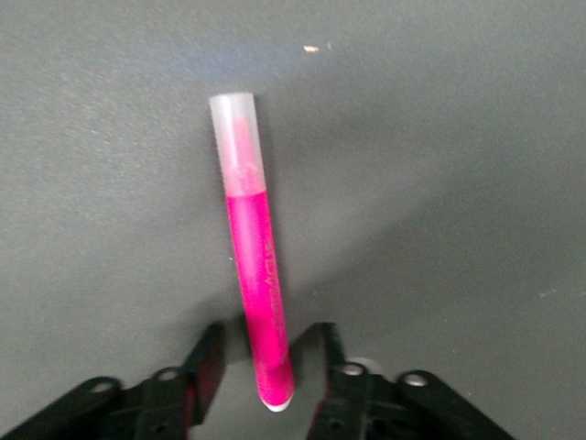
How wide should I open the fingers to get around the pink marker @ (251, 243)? approximately 1.7cm
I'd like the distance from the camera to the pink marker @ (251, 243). approximately 14.0cm
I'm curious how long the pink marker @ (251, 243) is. approximately 13.6cm
